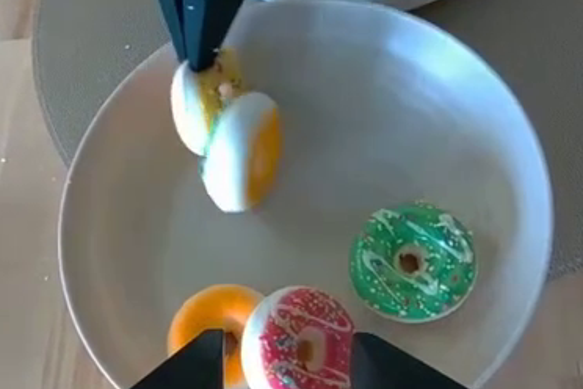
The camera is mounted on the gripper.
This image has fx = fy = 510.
1. If the frame were rotated by one half-turn, where would the teal-green iced donut at (412, 259) sit relative to the pink donut at (298, 328), left or right?
Left
2. Which edge should a side-to-side scan start from, right or left, if the pink donut at (298, 328) is meant to come ahead of the teal-green iced donut at (412, 259)?
Left
